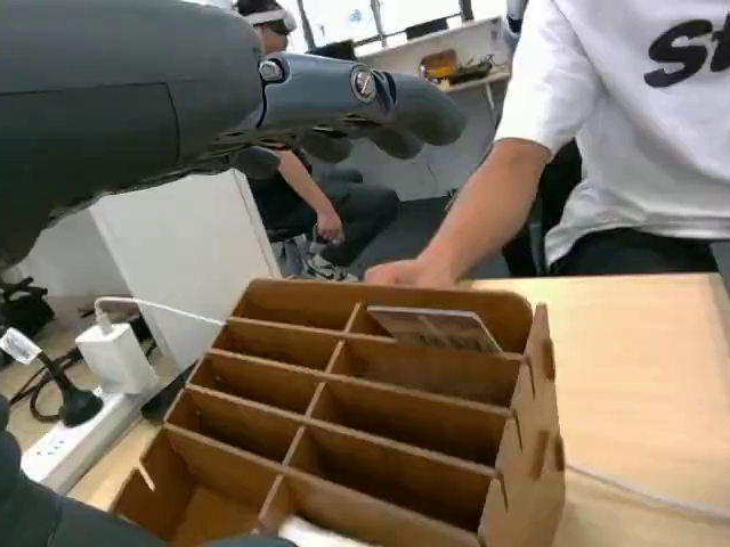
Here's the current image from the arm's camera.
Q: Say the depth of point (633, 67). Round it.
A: Maybe 71 cm.
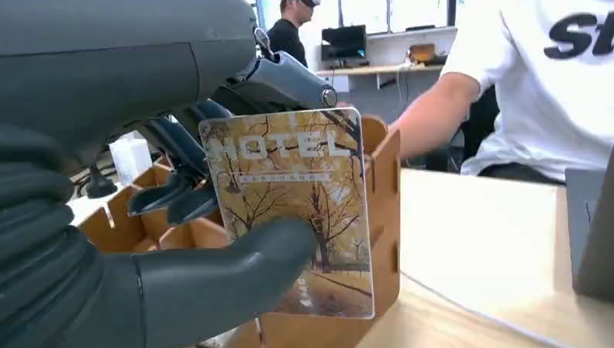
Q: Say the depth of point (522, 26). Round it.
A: Maybe 66 cm.
